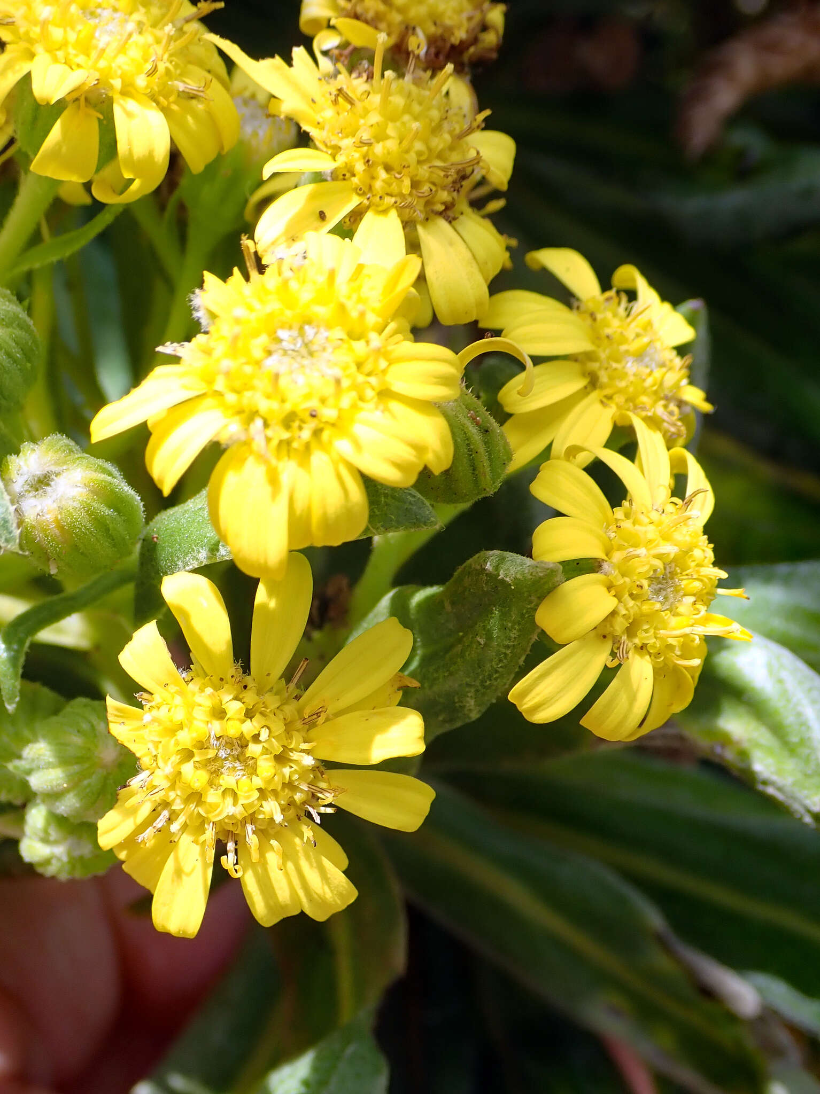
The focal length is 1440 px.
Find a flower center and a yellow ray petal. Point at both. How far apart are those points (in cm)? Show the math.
Flower center: pixel (291, 356), depth: about 14.1 cm
Yellow ray petal: pixel (249, 511), depth: about 13.3 cm
Difference across the image: about 1.6 cm
Depth difference = 14.1 - 13.3 = 0.8 cm
Straight-line distance = sqrt(difference across the image^2 + depth difference^2) = sqrt(1.6^2 + 0.8^2) = 1.8 cm
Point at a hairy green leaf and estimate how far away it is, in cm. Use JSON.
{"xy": [469, 632], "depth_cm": 15.2}
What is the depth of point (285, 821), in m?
0.150
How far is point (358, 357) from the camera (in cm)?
14.0
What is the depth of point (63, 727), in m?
0.153
